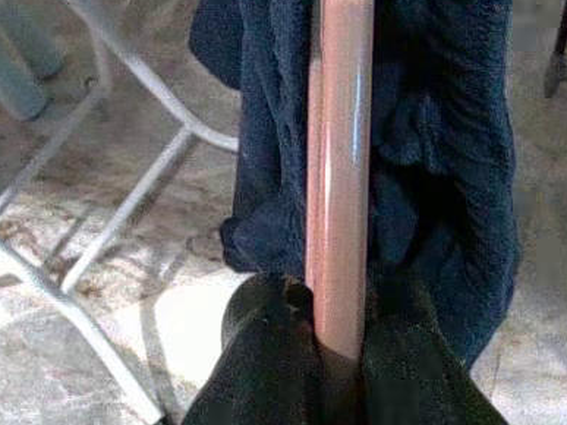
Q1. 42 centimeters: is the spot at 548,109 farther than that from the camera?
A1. yes

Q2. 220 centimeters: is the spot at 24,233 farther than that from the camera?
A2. no

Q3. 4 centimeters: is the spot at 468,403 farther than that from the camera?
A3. yes

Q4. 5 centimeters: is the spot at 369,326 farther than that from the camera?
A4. yes

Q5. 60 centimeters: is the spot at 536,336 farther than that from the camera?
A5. yes

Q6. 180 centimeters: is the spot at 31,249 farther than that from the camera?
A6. no

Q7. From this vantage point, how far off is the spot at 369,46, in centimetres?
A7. 7.7 centimeters

